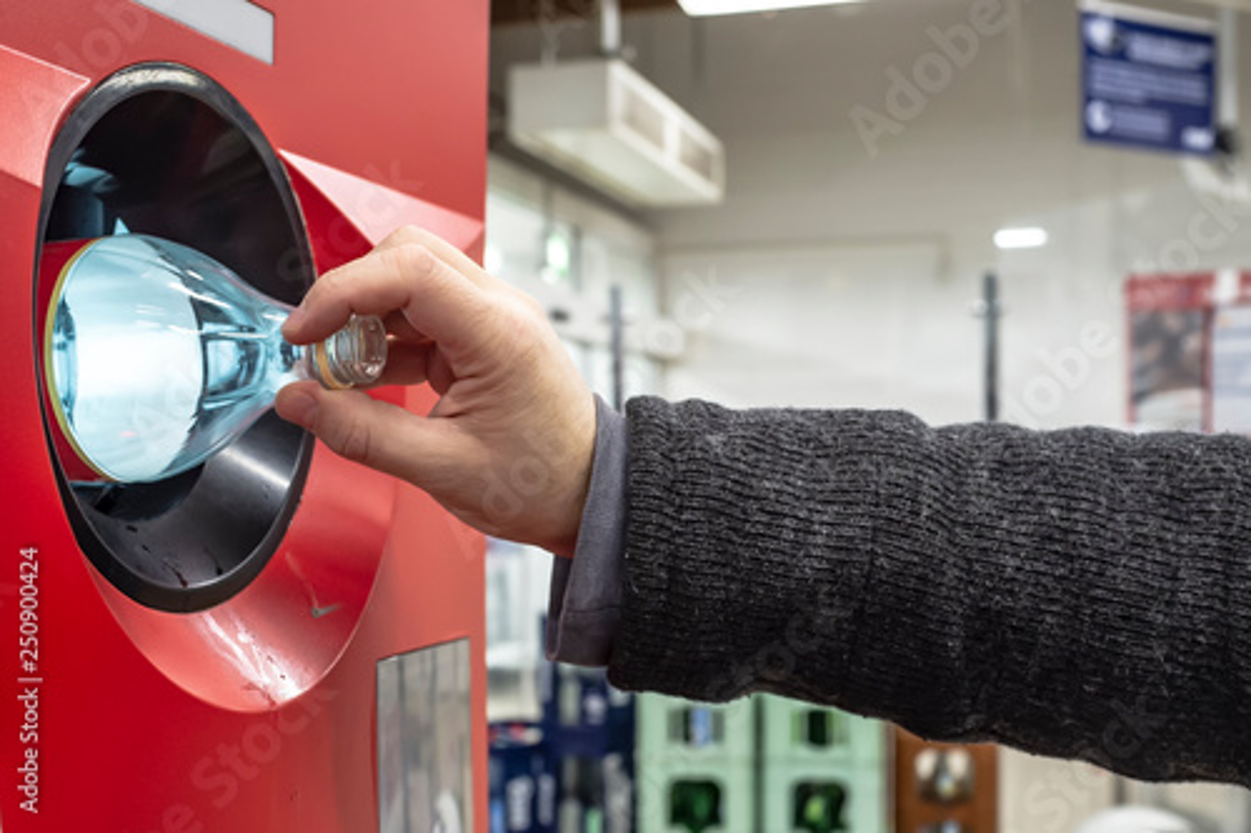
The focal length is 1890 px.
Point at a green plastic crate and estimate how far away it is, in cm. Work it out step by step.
Location: (819, 734)
Endpoints: (761, 724), (884, 746)
Size in pixels = √((884 − 761)² + (746 − 724)²) = 125 px
Real size ≈ 31.9 cm
Distance = focal length × real size ÷ size in pixels = 1890 × 31.9 ÷ 125 = 482.3 cm
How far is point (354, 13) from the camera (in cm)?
125.8
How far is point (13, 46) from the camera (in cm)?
100.2
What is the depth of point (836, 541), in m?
1.348
